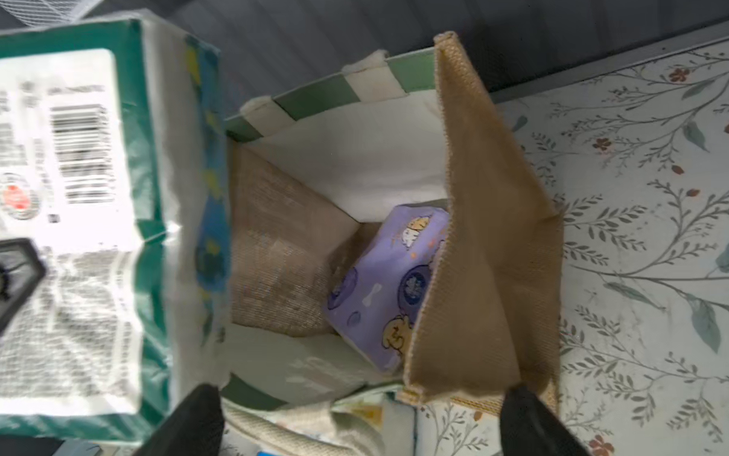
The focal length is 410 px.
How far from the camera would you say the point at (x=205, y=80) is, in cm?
16
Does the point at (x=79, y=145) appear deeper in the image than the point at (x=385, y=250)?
No.
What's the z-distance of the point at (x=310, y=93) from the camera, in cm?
29
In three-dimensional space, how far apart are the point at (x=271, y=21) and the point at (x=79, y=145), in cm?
39
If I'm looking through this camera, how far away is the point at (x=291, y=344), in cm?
39
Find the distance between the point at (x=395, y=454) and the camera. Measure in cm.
36
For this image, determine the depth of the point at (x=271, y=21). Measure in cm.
47
